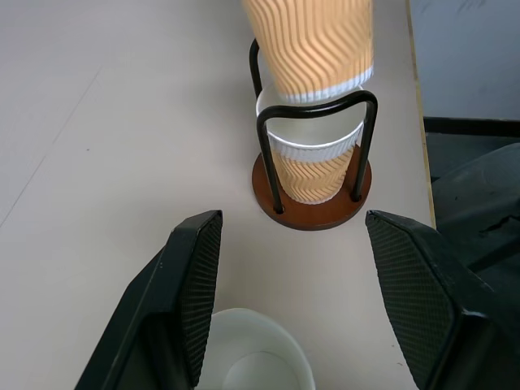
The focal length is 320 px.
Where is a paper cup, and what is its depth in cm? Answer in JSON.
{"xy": [314, 42], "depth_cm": 14.6}
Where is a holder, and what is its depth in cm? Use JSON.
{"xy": [289, 213], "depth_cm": 27.2}
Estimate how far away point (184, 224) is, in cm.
8.3
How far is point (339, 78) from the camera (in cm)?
16.1
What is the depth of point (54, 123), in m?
0.385
